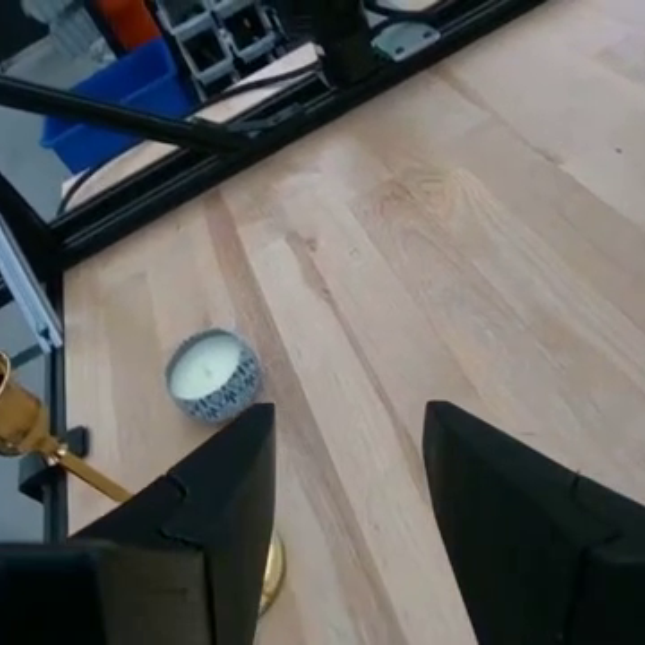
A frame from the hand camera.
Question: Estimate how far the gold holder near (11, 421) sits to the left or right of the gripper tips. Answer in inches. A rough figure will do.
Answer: 4 inches to the left

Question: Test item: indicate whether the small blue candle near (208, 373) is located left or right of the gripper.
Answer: left

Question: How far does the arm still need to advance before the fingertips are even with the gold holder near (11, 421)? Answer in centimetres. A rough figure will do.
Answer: 8 centimetres

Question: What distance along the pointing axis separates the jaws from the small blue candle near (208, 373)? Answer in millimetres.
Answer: 248 millimetres

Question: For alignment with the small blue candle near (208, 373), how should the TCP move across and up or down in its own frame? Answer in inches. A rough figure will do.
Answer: 3 inches to the left and 4 inches down

